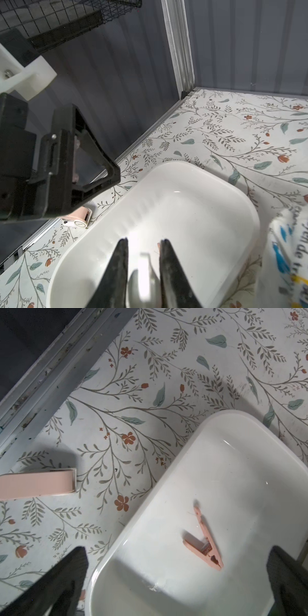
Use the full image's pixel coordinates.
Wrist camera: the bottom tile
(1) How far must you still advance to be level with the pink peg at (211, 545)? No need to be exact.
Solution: 9 cm more.
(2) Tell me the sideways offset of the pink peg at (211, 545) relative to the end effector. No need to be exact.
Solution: For the pink peg at (211, 545): 4 cm right.
